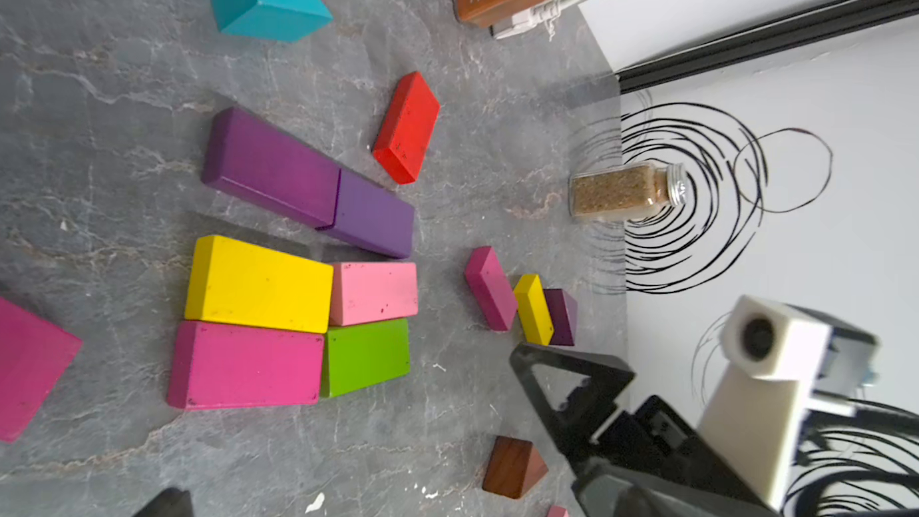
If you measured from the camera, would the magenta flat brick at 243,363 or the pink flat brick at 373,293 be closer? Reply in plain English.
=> In this photo, of the magenta flat brick at 243,363 and the pink flat brick at 373,293, the one closer to the camera is the magenta flat brick.
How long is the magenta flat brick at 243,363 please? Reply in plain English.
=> Tip to tip, the magenta flat brick at 243,363 measures about 6.2 centimeters.
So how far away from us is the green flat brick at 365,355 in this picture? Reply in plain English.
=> The depth of the green flat brick at 365,355 is 22.4 centimeters.
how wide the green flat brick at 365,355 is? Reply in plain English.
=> A grasp on the green flat brick at 365,355 requires a jaw opening of about 2.9 centimeters.
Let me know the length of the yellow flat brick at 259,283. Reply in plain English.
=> At its longest, the yellow flat brick at 259,283 measures roughly 6.1 centimeters.
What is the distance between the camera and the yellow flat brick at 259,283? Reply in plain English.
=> From the lens, the yellow flat brick at 259,283 is about 17.9 centimeters away.
